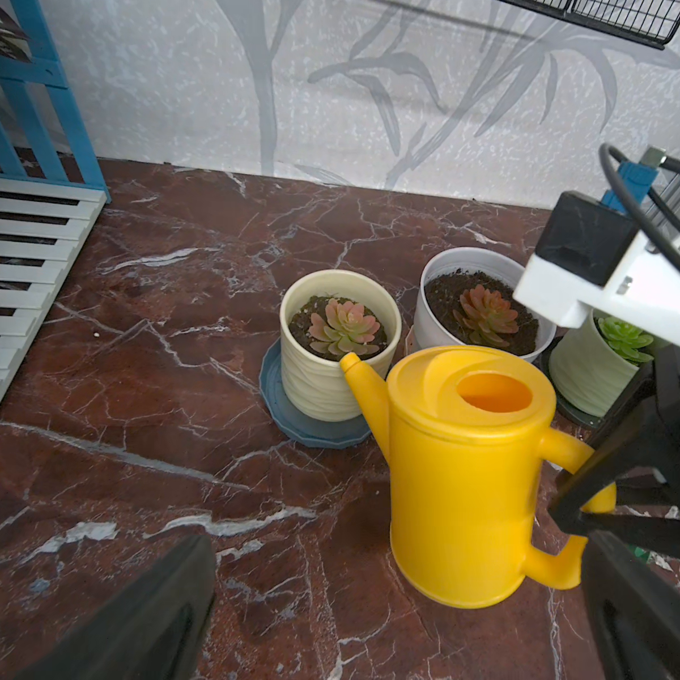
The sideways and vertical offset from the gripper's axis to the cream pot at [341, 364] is 1.6in to the left and 2.3in down.
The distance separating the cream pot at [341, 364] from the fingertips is 7.8in.
